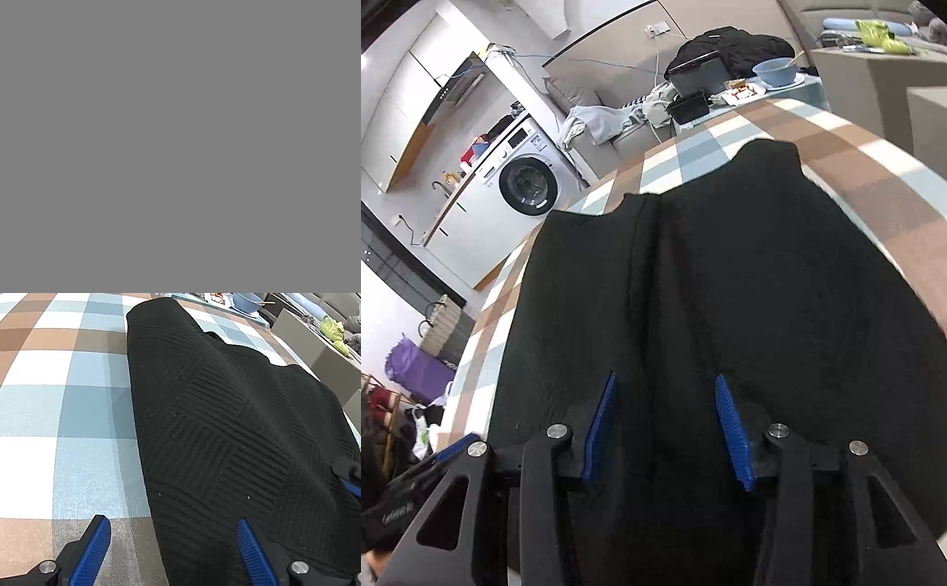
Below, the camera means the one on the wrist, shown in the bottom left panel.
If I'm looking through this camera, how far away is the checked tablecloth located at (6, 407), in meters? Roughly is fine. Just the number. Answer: 0.17
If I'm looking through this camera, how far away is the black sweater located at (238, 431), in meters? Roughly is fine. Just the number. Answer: 0.17
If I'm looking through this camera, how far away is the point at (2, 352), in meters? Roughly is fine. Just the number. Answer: 0.21
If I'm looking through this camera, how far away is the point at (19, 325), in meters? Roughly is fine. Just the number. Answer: 0.26
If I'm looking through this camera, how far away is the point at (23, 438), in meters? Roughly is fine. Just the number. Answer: 0.16
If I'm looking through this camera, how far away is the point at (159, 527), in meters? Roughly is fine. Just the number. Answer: 0.13
